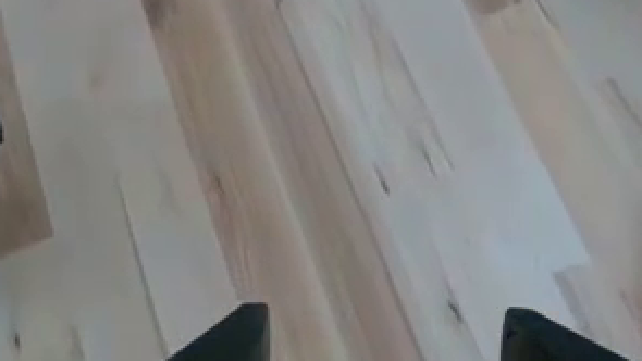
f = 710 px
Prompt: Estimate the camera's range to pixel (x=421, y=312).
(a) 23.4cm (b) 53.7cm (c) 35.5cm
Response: c

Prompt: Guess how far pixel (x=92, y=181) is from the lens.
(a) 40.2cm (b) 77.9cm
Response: a

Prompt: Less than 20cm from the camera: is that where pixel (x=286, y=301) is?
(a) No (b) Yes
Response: a

